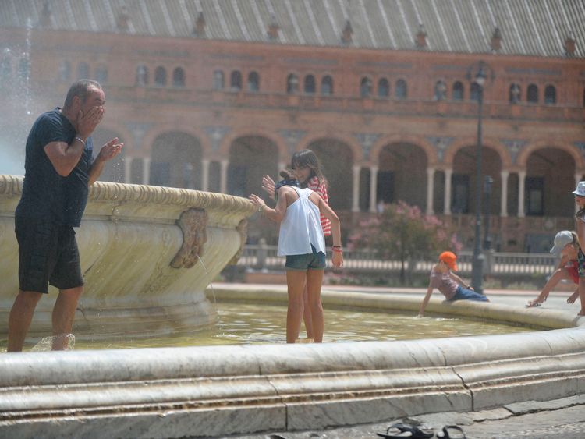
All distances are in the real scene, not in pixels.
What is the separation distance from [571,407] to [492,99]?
65974 mm

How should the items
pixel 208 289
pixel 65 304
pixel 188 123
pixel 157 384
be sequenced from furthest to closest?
1. pixel 188 123
2. pixel 208 289
3. pixel 65 304
4. pixel 157 384

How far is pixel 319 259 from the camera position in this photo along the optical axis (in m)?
10.1

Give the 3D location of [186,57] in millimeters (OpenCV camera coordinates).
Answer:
(-4342, -6616, 72040)

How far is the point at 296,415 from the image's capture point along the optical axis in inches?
283

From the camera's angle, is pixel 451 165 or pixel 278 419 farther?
pixel 451 165

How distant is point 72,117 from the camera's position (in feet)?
26.1

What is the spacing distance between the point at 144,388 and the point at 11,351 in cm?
126

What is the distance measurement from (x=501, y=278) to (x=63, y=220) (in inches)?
1746

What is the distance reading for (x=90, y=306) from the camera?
37.7 ft

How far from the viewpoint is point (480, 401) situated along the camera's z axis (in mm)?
8075

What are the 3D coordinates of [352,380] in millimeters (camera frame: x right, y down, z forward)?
(255, 691, 7559)

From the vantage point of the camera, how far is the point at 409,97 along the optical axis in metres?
73.5

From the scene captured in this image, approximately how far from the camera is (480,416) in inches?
311

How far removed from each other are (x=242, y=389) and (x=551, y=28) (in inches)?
2767

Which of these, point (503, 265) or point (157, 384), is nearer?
point (157, 384)

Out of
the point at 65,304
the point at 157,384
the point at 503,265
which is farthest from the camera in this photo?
the point at 503,265

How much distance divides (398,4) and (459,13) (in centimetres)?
265

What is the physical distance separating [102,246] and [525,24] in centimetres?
6642

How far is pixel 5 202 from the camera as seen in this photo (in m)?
10.1

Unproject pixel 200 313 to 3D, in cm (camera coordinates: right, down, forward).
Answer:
(-70, 71, 1344)

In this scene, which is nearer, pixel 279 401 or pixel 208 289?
pixel 279 401

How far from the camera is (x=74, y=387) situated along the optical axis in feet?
21.5
